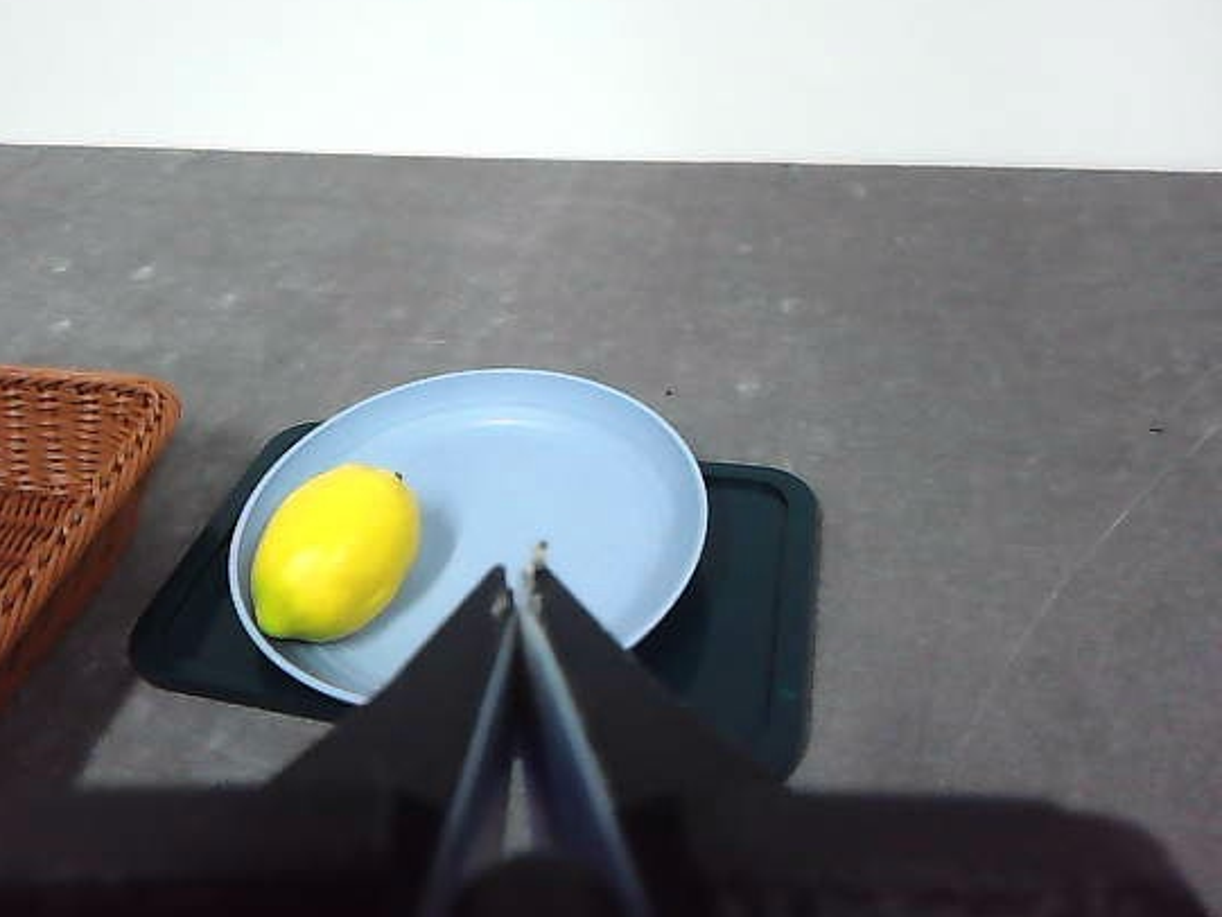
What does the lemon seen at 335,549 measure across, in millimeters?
58 mm
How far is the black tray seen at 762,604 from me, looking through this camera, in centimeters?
40.6 cm
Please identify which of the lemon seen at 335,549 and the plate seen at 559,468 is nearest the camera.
the lemon
